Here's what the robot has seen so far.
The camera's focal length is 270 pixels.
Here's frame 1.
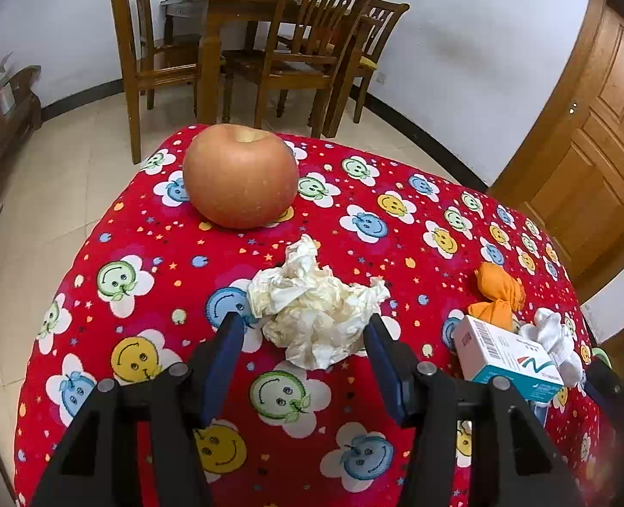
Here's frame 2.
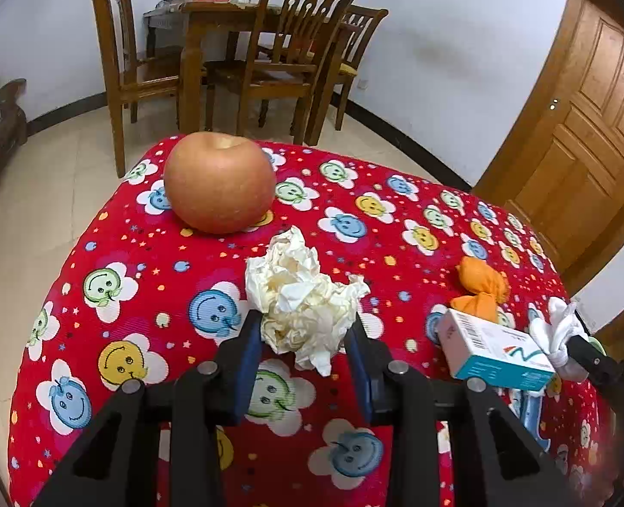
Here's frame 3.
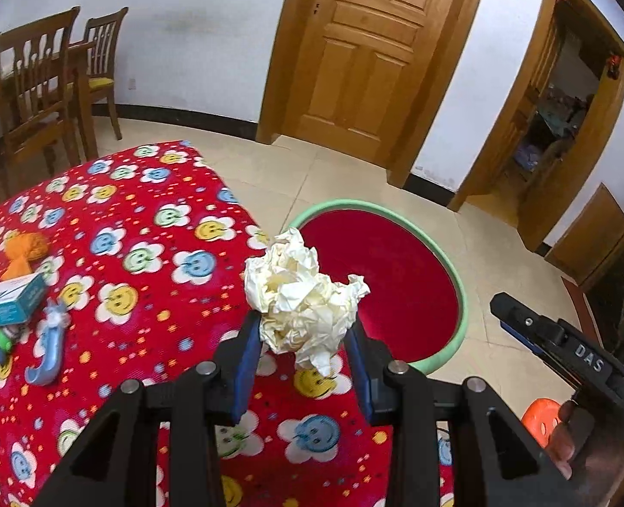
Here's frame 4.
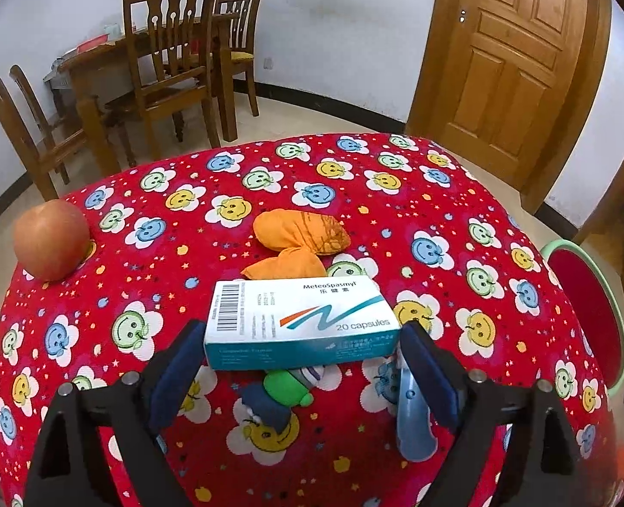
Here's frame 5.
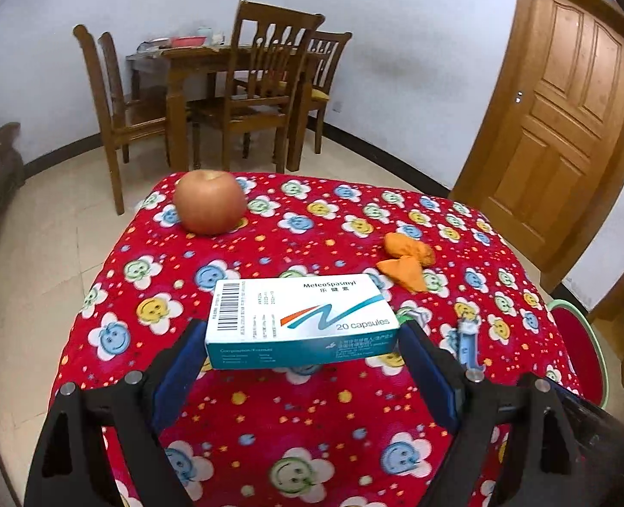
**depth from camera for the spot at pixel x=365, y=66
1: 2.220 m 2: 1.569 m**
2

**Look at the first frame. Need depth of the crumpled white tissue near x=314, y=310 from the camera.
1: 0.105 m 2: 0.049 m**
1

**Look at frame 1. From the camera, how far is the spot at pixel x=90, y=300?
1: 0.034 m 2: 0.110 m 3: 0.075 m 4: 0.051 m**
2

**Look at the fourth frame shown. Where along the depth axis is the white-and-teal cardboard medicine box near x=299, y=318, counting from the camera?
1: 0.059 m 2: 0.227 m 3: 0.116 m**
3

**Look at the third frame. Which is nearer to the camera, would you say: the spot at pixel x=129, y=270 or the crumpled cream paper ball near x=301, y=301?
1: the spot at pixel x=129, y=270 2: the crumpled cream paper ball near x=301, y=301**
2

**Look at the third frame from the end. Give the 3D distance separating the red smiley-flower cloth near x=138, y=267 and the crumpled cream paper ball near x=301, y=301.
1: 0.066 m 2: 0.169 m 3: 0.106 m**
2

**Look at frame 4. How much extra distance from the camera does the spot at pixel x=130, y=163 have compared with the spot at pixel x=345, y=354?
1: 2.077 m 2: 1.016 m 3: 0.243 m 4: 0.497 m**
2

